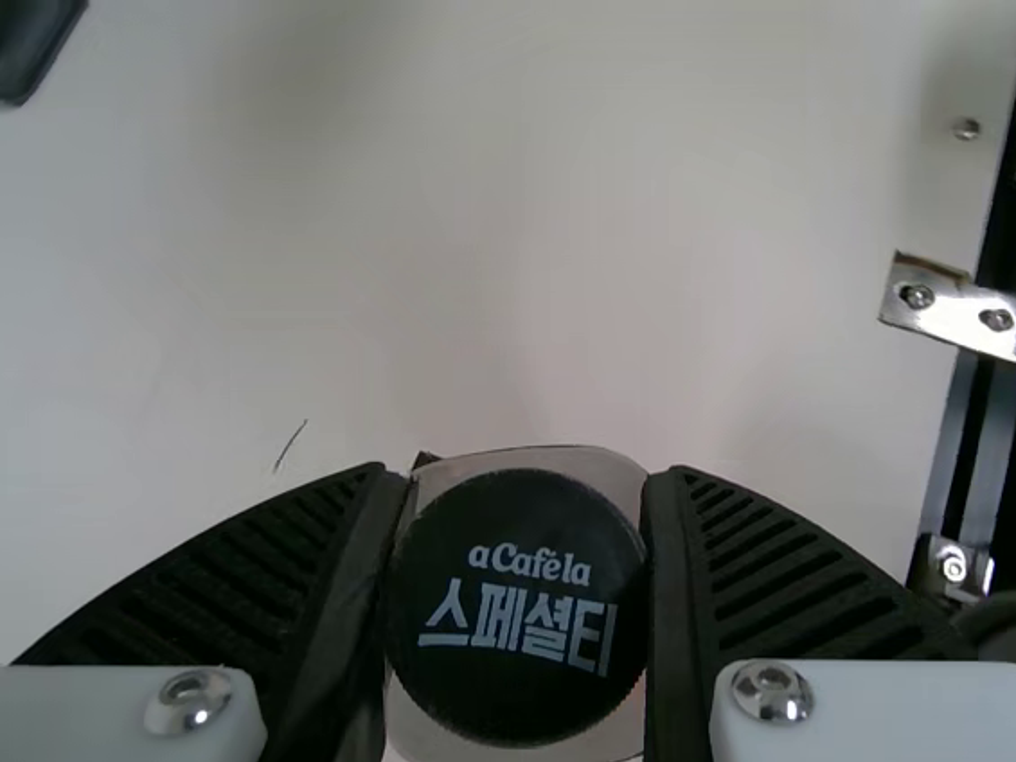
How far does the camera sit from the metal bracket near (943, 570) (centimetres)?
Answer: 29.9
